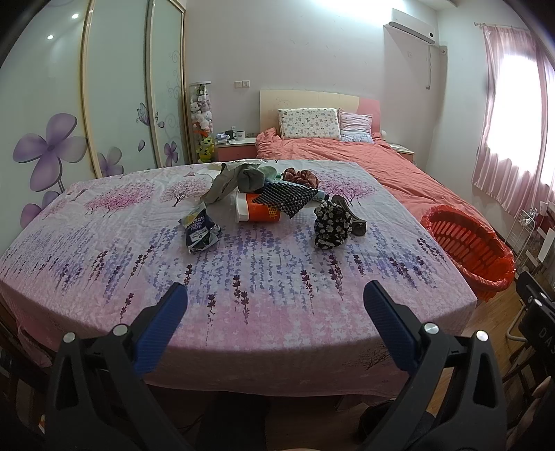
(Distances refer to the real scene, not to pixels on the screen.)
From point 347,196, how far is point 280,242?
21.6cm

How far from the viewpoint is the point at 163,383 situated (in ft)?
0.601

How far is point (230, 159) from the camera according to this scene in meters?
2.132

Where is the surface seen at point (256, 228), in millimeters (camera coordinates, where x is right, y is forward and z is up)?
(-32, 347, -2)

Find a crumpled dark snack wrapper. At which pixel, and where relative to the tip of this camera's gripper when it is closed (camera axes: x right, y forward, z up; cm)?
(199, 233), offset (-11.0, 16.2, 2.5)

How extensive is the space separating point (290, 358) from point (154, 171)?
68.1 centimetres

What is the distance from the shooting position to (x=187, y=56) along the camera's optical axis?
169.8 centimetres

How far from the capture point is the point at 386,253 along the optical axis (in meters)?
0.293

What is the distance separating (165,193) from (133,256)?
229mm

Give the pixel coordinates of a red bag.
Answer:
(468, 250)

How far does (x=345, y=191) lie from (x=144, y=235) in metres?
0.427

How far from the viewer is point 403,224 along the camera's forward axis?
35.6 cm

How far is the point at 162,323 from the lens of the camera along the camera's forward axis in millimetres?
78

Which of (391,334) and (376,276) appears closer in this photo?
(391,334)

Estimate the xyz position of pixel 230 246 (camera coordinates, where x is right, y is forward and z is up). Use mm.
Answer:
(-69, 309, -29)

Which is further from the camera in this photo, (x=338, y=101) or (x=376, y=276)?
(x=338, y=101)

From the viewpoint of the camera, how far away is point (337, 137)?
210.4 cm

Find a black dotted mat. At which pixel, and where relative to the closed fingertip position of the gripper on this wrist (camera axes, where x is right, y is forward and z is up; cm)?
[290,198], offset (2.2, 21.4, 8.1)

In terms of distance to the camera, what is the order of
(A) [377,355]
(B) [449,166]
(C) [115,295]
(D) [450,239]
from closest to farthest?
(A) [377,355], (C) [115,295], (D) [450,239], (B) [449,166]

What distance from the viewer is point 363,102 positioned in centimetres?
211.9

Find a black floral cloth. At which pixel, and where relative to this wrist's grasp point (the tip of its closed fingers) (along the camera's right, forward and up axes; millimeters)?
(330, 226), offset (74, 157, 36)

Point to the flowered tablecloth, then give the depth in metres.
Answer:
(243, 278), 0.259 metres
